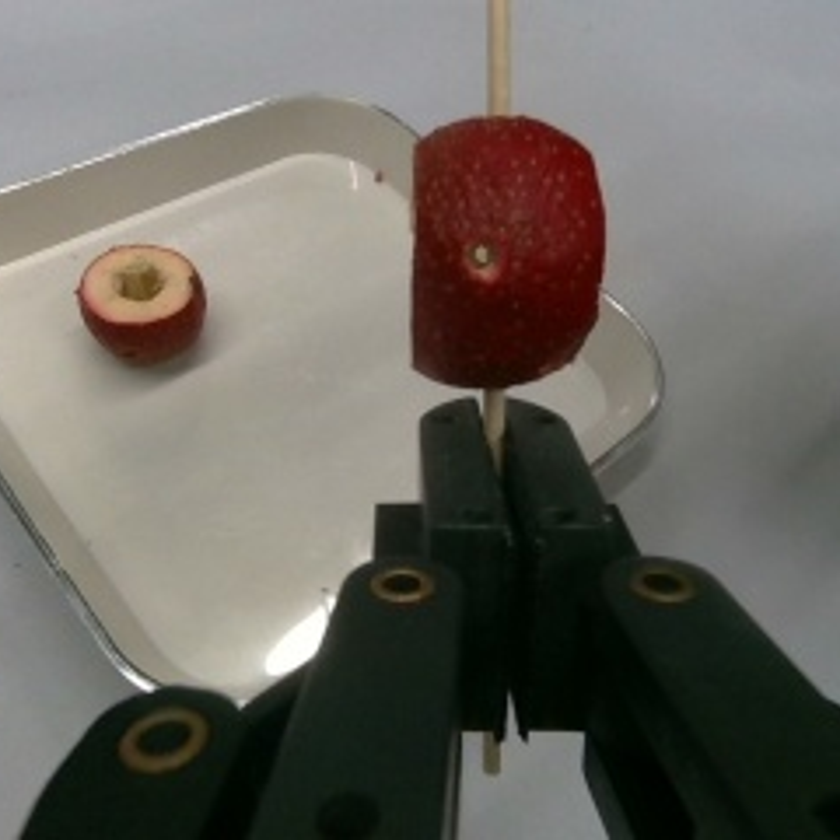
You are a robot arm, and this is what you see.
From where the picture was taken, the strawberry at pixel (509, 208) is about 0.080 m away.
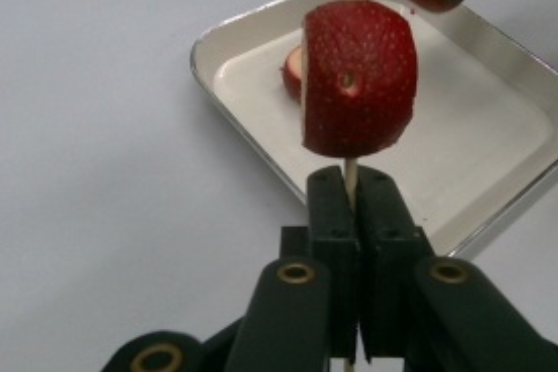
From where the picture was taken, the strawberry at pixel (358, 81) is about 0.081 m away.
